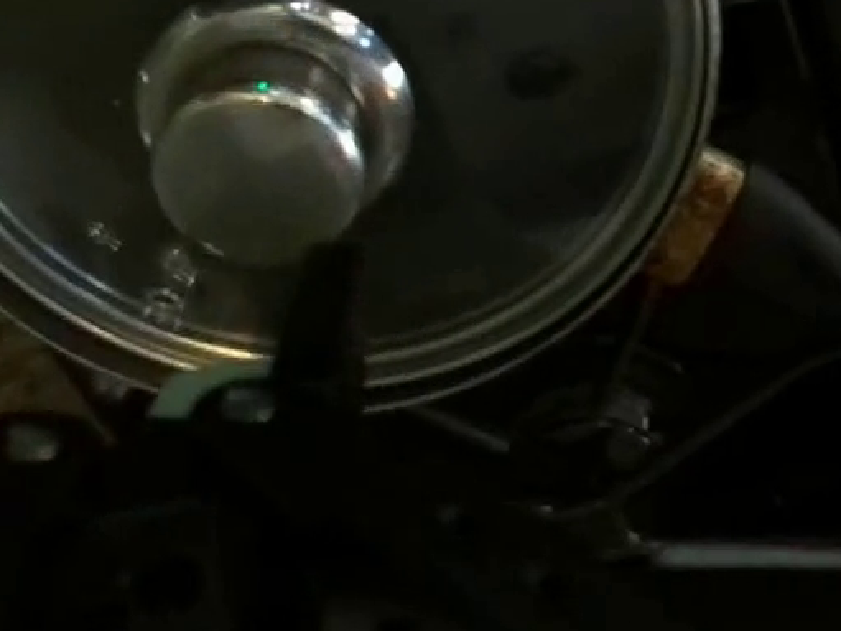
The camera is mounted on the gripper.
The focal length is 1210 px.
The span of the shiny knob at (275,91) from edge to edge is 6 cm.
